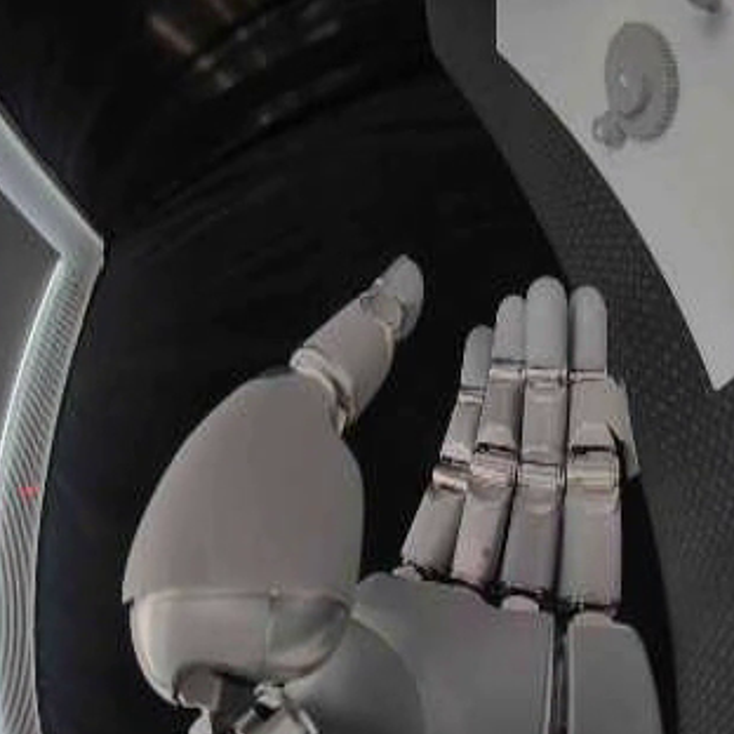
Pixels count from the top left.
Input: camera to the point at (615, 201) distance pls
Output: 7.3 inches
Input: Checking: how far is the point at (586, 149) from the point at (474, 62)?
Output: 10.5 inches
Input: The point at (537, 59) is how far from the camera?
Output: 8.8 inches
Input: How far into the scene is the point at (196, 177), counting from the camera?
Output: 56.2 inches
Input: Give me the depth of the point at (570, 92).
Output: 7.7 inches
